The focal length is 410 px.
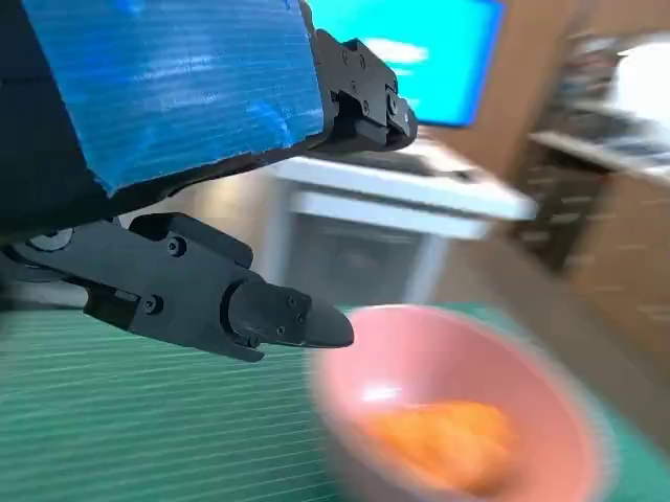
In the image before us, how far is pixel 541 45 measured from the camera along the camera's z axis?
108.01 inches

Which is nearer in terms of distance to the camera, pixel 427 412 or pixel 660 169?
pixel 427 412

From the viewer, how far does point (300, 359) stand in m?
0.424

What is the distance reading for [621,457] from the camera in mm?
398

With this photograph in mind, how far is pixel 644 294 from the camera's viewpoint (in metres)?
2.366

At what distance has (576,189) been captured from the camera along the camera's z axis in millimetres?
2744

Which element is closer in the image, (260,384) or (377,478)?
(377,478)

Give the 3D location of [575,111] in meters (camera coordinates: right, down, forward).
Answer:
(1.647, -0.971, 2.772)

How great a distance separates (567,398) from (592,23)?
3.265m

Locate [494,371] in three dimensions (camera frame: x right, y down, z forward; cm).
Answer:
(13.9, 10.2, 35.3)

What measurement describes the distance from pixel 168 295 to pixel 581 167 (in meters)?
3.175

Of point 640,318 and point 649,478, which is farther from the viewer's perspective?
point 640,318

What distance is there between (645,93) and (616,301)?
1264 millimetres

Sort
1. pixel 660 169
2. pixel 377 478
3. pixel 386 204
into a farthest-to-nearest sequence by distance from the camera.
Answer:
1. pixel 660 169
2. pixel 386 204
3. pixel 377 478

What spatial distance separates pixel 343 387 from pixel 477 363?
0.417 ft

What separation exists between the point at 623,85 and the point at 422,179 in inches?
94.41

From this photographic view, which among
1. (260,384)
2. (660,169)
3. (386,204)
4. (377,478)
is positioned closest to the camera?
(377,478)

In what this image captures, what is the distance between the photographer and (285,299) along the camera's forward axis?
11.2cm

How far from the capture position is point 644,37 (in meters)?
2.431

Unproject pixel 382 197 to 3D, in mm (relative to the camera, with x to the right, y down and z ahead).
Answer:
(116, -134, 975)

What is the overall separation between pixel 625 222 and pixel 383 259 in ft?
7.038

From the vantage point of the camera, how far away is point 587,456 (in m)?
0.264

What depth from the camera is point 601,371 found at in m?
1.990
